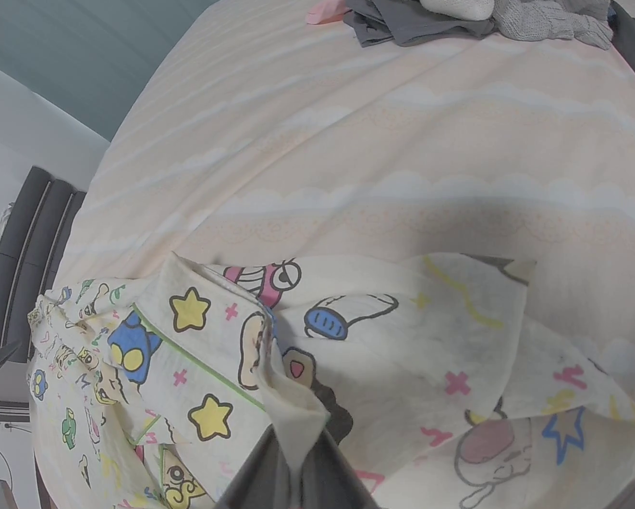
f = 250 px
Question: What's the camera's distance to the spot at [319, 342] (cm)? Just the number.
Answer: 10.1

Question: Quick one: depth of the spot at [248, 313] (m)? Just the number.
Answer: 0.111

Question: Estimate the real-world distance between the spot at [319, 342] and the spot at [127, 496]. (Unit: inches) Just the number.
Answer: 6.0

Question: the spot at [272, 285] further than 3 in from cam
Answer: Yes

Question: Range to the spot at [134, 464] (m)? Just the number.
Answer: 0.100

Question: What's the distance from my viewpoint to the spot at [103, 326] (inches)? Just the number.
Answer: 6.4

